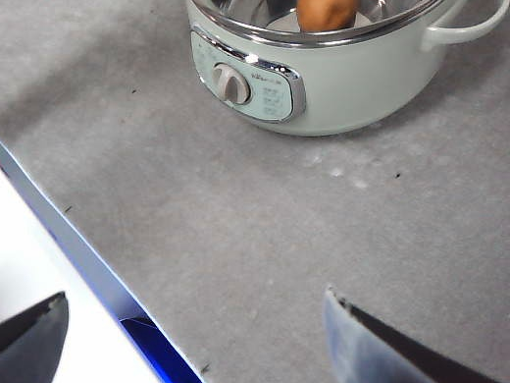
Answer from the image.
Operator: State whether the lid seen at (258, 12) appears left or right of the gripper. Tell me briefly.
Robot: Hmm, right.
Operator: Up or down, and how much, to bring the fingers in line with the pot seen at (295, 82) in the wrist camera picture in metres? A rough figure will do. Tell me briefly.
Robot: Around 0.05 metres up, I think.
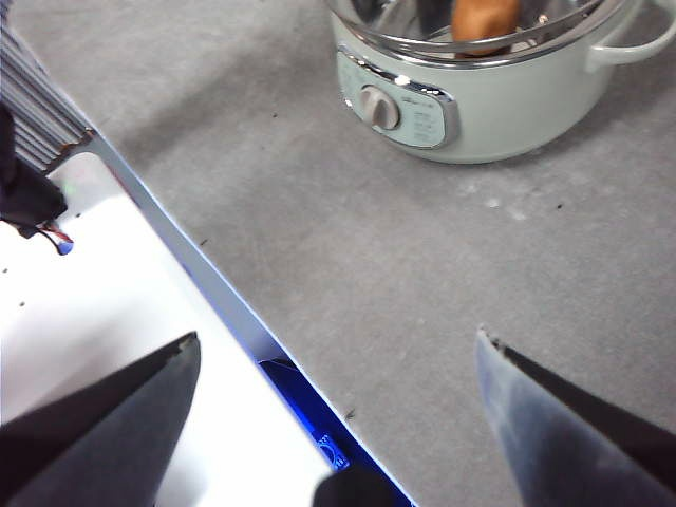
Operator: State whether the orange-brown potato seen at (477, 18) appears left or right of the gripper. Tell me briefly.
Robot: Hmm, right.
Operator: Up or down, and how much, to bring the fingers in line with the pot seen at (447, 106) in the wrist camera picture in metres? A rough figure will do. Tell me briefly.
Robot: Around 0.05 metres up, I think.
